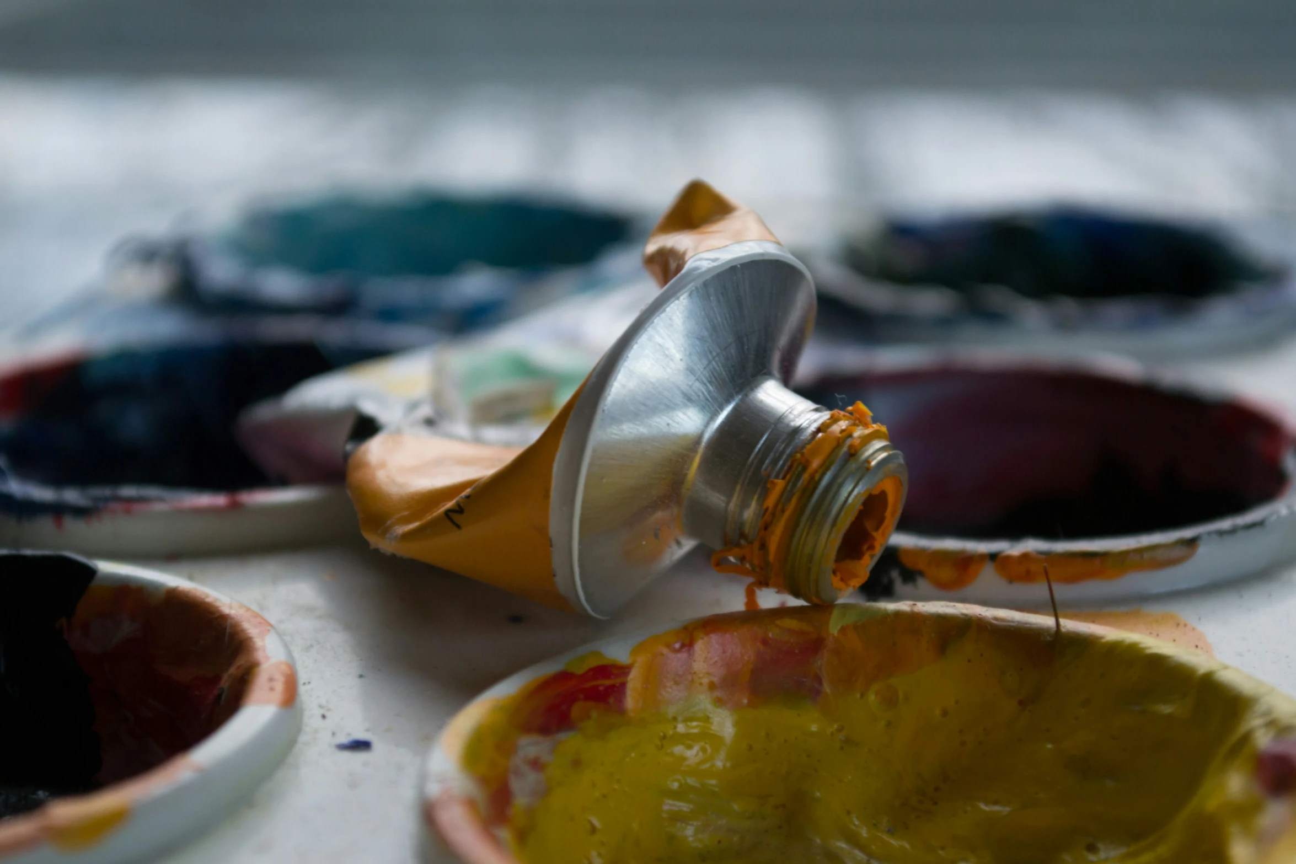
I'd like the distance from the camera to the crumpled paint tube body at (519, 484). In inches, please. Around 3.9 inches
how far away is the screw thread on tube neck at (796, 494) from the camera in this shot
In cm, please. Around 9.9 centimetres
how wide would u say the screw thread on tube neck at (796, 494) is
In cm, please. Around 1.0 centimetres
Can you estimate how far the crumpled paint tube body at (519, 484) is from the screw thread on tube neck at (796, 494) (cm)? Around 1.4 centimetres
